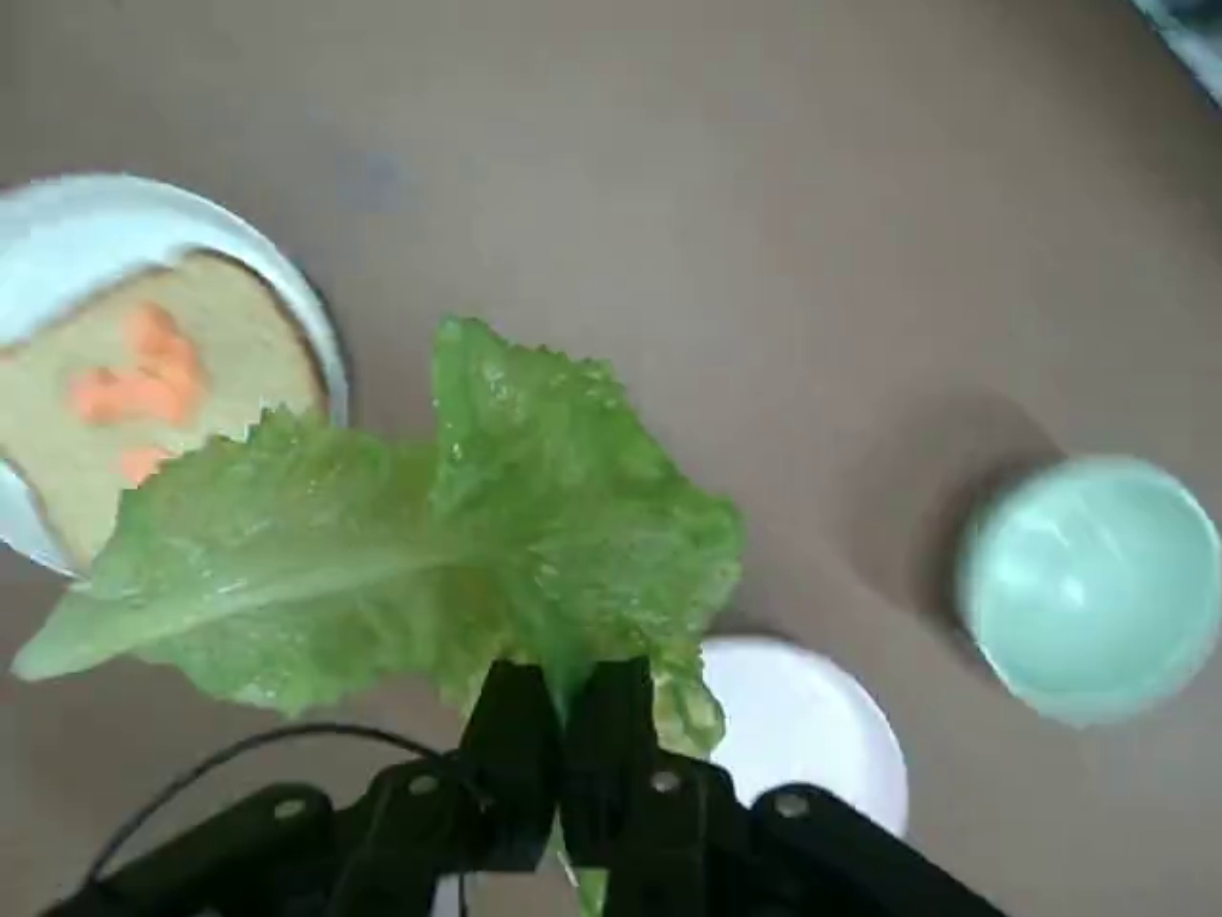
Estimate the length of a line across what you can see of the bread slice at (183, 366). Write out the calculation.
Real size ≈ 14.4 cm
Edges: (19, 475), (281, 303)
Size in the image = √((281 - 19)² + (475 - 303)²) = 313 px
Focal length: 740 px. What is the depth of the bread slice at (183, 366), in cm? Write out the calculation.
Distance = focal length · real size / size in the image = 740 · 14.4 / 313 = 34.0 cm
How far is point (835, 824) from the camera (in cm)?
9.4
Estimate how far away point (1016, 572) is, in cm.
37.9
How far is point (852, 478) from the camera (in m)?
0.378
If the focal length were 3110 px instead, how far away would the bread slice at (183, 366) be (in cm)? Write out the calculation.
Distance = focal length · real size / size in the image = 3110 · 14.4 / 313 = 143.1 cm
